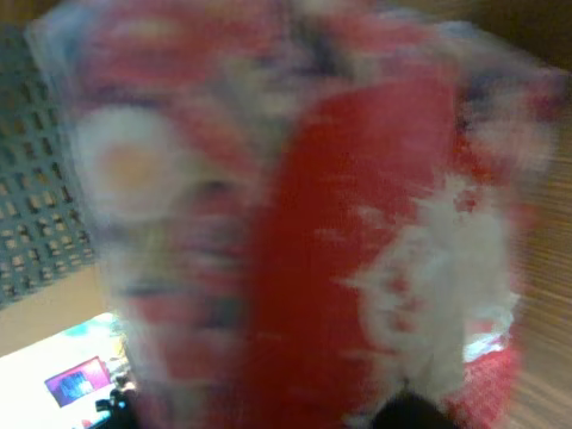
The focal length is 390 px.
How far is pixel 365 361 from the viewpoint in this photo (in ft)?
0.213

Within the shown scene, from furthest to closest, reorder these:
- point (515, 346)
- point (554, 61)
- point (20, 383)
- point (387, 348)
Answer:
point (20, 383) > point (515, 346) > point (554, 61) > point (387, 348)

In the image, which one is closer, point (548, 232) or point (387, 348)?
point (387, 348)

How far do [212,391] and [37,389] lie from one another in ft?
10.372

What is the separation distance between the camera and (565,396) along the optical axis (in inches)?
5.47

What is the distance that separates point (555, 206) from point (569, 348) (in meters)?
0.051

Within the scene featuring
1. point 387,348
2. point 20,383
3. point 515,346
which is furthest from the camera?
point 20,383

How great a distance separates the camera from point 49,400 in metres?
2.537

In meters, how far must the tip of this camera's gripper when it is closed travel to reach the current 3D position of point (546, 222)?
0.096

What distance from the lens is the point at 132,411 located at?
59 mm

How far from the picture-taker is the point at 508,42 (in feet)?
0.376

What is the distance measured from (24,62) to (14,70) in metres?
0.017

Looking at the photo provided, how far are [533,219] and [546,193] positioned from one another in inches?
0.40

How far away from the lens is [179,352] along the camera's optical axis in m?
0.061

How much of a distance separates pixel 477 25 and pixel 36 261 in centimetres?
62.9

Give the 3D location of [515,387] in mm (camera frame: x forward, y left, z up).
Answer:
(155, -92, -69)

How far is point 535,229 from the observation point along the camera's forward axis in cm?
12.8

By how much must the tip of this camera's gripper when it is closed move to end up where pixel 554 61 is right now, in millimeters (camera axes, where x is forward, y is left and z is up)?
(12, -76, 77)

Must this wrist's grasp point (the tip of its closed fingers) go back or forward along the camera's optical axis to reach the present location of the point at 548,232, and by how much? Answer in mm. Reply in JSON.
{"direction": "forward", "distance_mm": 30}

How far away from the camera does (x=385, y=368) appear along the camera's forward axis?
6.6 cm

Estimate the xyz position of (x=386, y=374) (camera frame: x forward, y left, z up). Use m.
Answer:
(0.065, -0.017, -0.027)

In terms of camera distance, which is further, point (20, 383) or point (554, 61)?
point (20, 383)

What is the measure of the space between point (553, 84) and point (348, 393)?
0.103 m

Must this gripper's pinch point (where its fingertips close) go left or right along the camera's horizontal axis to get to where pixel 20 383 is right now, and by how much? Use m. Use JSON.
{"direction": "left", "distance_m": 1.733}

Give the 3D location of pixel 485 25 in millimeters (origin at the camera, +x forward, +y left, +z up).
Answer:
(118, -61, 58)

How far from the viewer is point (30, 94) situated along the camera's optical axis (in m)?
0.517
